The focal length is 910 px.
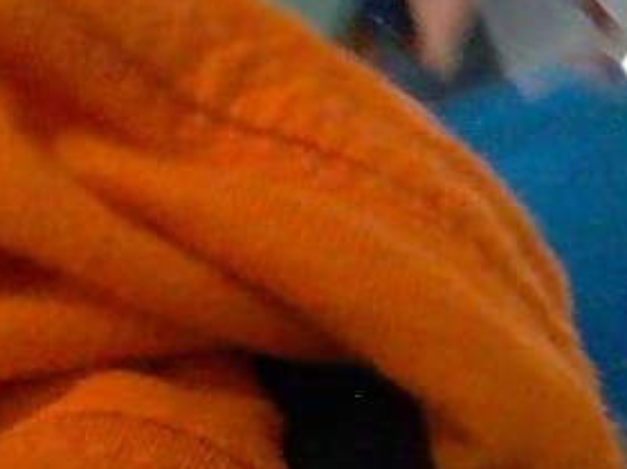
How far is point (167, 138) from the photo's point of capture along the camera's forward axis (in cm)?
6.5

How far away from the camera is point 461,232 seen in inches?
2.63

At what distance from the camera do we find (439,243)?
66 mm

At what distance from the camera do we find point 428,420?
0.212 feet

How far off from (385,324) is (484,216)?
11 mm

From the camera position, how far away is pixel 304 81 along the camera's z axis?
0.215 feet

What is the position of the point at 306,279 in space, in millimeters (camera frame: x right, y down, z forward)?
(-1, 3, 62)

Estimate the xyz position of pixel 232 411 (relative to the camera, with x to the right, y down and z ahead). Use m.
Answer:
(-0.006, 0.012, 0.062)

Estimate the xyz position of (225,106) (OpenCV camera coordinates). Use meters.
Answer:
(-0.006, -0.009, 0.065)

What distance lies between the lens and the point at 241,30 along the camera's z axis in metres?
0.065

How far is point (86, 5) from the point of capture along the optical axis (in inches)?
2.40

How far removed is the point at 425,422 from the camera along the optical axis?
6.5 cm

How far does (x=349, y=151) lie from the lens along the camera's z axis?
0.065 meters

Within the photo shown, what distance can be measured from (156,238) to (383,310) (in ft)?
0.054
